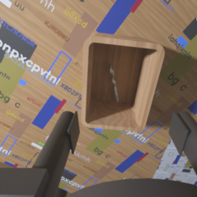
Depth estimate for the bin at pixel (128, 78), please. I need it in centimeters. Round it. 27
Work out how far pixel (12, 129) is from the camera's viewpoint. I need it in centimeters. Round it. 34
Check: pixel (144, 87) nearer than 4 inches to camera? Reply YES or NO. NO.
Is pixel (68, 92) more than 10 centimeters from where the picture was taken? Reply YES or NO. YES.
